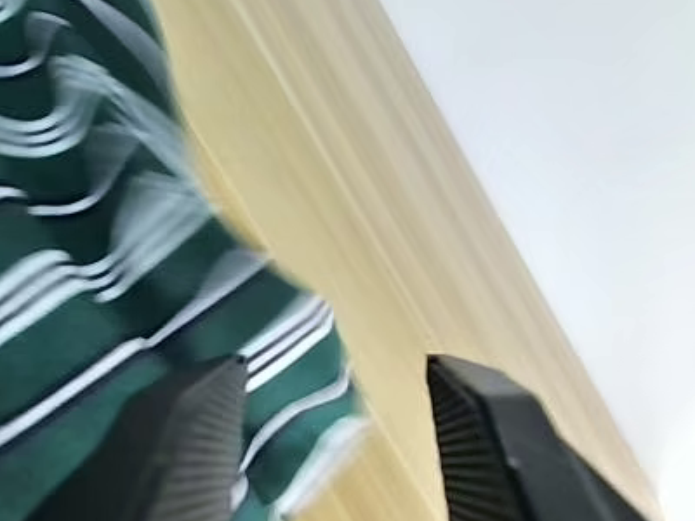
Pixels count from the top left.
Q: What distance is point (633, 419) from the camera at? Tell me briefly.
A: 64.6 centimeters from the camera.
Q: What distance is point (551, 68) from the camera at? Tell me briefly.
A: 57.9 centimeters from the camera.
Q: What distance is point (426, 68) from the camera at? Tell me briefly.
A: 60.7 centimeters from the camera.
Q: What distance is point (487, 433) from the camera at? Tell me briefly.
A: 7.2 centimeters from the camera.
